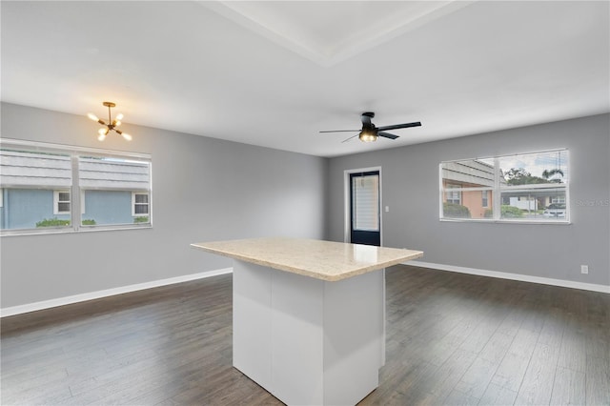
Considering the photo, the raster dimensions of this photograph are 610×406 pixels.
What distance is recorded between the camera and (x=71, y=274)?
12.5ft

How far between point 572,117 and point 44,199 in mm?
7243

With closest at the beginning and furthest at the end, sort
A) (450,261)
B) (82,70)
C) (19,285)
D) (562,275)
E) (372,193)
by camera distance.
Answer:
(82,70) < (19,285) < (562,275) < (450,261) < (372,193)

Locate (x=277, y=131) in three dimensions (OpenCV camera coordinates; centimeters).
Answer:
(-46, -119, 491)

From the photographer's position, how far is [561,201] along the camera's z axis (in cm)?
439

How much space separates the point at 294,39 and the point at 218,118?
218cm

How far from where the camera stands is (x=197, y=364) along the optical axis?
2340mm

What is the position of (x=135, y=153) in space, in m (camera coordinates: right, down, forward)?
(-2.53, -0.73, 4.36)

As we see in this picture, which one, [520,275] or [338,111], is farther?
[520,275]

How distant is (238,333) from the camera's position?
223 centimetres

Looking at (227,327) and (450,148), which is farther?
(450,148)

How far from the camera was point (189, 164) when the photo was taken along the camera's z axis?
194 inches

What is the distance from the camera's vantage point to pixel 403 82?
2922mm

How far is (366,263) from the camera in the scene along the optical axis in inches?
62.6

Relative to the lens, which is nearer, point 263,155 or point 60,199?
point 60,199

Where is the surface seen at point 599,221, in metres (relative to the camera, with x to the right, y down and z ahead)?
(4.11, 0.26, 4.08)

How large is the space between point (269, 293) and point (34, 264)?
344 cm

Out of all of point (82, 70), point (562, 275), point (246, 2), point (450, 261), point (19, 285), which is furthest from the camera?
point (450, 261)

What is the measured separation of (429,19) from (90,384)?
11.3ft

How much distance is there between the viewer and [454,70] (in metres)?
2.66

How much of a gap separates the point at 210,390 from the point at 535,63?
146 inches

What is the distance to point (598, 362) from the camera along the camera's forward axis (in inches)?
90.2

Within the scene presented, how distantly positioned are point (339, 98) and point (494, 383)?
293cm
